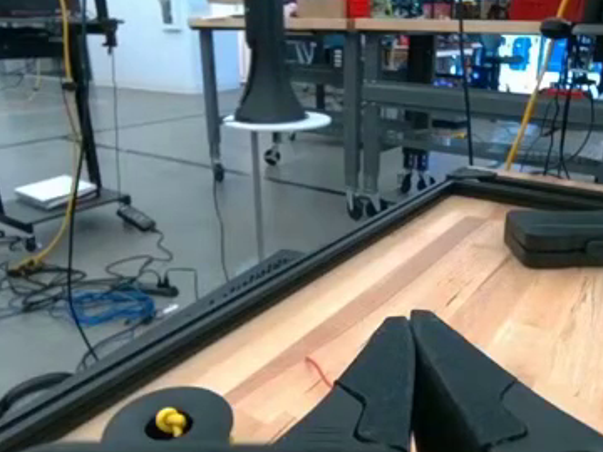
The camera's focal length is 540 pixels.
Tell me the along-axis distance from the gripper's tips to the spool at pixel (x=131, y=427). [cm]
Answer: roughly 13.9 centimetres
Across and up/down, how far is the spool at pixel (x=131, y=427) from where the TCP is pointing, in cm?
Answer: left by 13.2 centimetres; down by 13.2 centimetres
